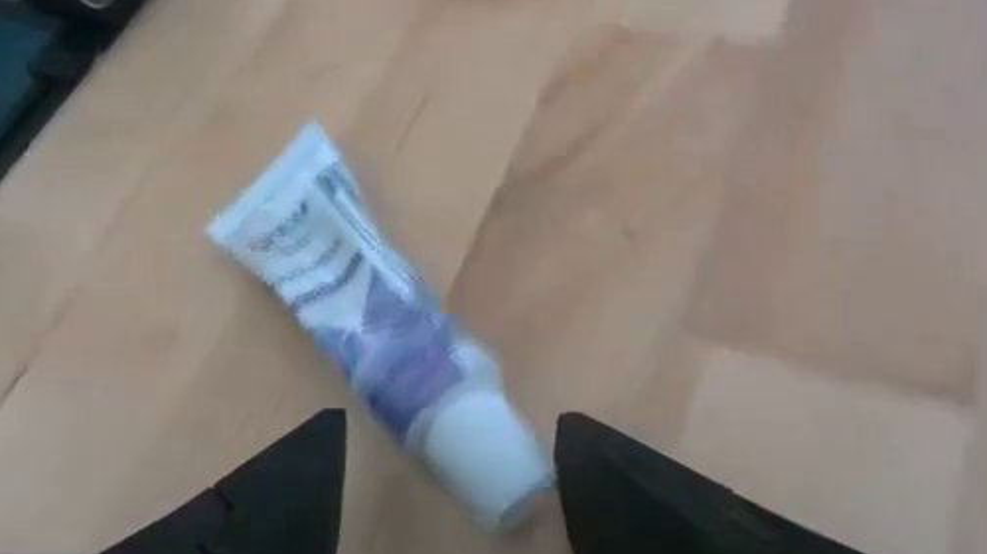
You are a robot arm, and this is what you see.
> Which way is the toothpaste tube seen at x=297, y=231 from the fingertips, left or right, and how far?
left 33 mm
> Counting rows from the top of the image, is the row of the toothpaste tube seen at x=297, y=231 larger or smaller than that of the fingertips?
smaller
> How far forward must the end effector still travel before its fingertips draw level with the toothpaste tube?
approx. 39 mm
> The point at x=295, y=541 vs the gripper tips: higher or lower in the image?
lower
